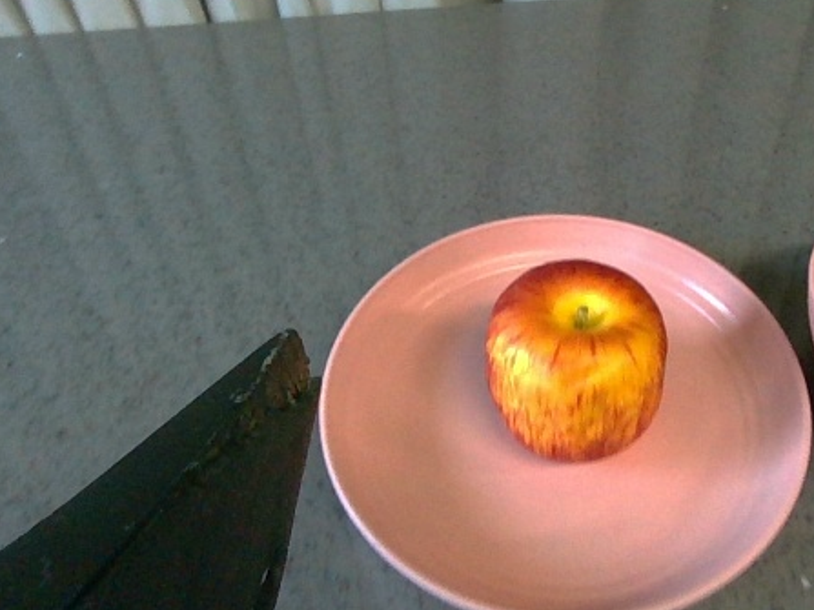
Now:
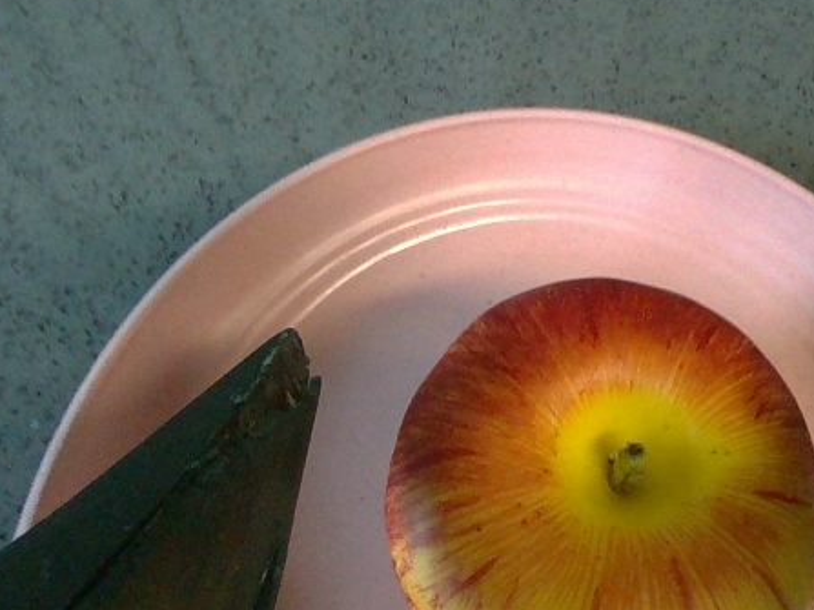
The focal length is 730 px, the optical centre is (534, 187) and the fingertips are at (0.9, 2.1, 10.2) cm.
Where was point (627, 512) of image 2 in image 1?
[577, 326]
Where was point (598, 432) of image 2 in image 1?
[571, 303]
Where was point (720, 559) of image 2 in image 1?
[609, 339]
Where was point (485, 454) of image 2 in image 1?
[525, 303]
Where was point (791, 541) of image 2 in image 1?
[639, 339]
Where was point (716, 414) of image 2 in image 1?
[618, 301]
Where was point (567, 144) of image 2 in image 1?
[587, 233]
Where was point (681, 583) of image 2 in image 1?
[592, 342]
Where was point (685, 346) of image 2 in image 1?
[610, 280]
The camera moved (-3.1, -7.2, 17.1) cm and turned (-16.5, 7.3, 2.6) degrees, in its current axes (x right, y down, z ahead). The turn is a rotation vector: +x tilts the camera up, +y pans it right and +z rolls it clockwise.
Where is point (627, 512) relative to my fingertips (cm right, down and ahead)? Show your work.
Match in image 1: (577, 326)
Lens distortion: small
Corrected for the turn = (577, 326) rotated by (16.5, -7.3, -2.6) degrees = (485, 114)
Parallax in y = 114 - 512 = -398 px
Pixels from centre = 114 - 187 = -73 px
Depth = (focal length * move down - pixels from centre * move ahead) / parallax = (730 * (-7.2) - (-73) * 17.1) / (-398) = (-5256 - (-1248.3)) / (-398) = -4007.7 / (-398) = 10.1 cm
Right of the camera = (x - centre x) * depth / focal length = (627 - 534) * 10.1 / 730 = 1.3 cm
Down from the camera = (y - centre y) * depth / focal length = (512 - 187) * 10.1 / 730 = 4.5 cm
From the fingertips = (right, down, depth) - fingertips = (1.3, 4.5, 10.1) - (0.9, 2.1, 10.2) = (0.4, 2.4, -0.1) cm
Would the fingertips close on that exact spot? no
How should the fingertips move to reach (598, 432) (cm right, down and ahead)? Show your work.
Match in image 1: (571, 303)
Lens distortion: small
Corrected for the turn = (571, 303) rotated by (16.5, -7.3, -2.6) degrees = (478, 91)
Parallax in y = 91 - 432 = -341 px
Pixels from centre = 91 - 187 = -96 px
Depth = (focal length * move down - pixels from centre * move ahead) / parallax = (730 * (-7.2) - (-96) * 17.1) / (-341) = (-5256 - (-1641.6)) / (-341) = -3614.4 / (-341) = 10.6 cm
Right of the camera = (x - centre x) * depth / focal length = (598 - 534) * 10.6 / 730 = 0.9 cm
Down from the camera = (y - centre y) * depth / focal length = (432 - 187) * 10.6 / 730 = 3.6 cm
From the fingertips = (right, down, depth) - fingertips = (0.9, 3.6, 10.6) - (0.9, 2.1, 10.2) = (0.0, 1.5, 0.4) cm
Would the fingertips close on that exact spot? maybe
